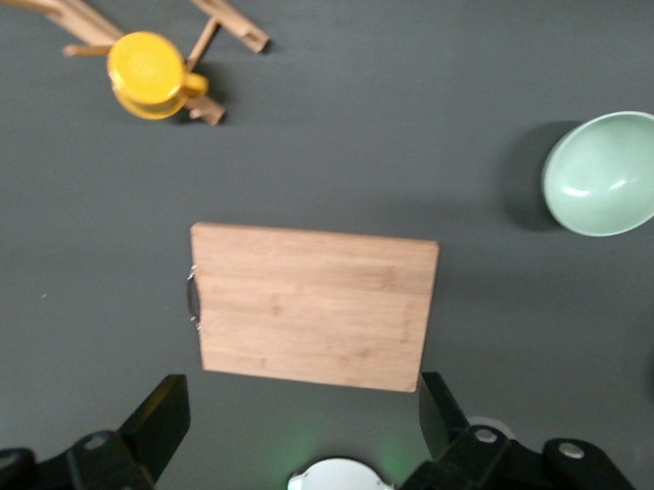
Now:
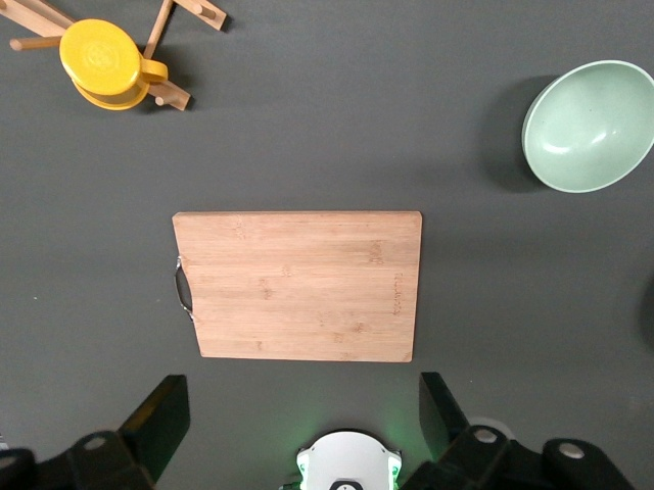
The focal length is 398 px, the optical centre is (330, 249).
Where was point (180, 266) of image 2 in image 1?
[193, 276]
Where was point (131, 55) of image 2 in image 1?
[175, 68]
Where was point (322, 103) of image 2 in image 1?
[350, 129]
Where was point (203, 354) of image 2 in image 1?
[205, 367]
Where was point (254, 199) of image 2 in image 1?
[274, 216]
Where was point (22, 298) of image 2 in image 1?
[32, 294]
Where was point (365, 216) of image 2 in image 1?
[382, 242]
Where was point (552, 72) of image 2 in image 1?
[576, 119]
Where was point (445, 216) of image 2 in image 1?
[460, 249]
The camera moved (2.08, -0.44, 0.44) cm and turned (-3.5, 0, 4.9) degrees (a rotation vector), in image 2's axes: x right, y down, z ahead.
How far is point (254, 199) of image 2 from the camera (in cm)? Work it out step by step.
Same point in image 1: (274, 216)
Lens distortion: small
With the camera's turn undone = (274, 216) rotated by (3.5, 0, -4.9) degrees = (270, 196)
Shift in x = 270 − 254 = 16 px
Pixels from centre = 270 − 330 = -60 px
Depth = (focal length × move right − pixels from centre × move ahead) ÷ shift = (398 × 2.08 − (-60) × 0.44) ÷ 16 = (827.84 − (-26.4)) ÷ 16 = 854.24 ÷ 16 = 53.4 cm
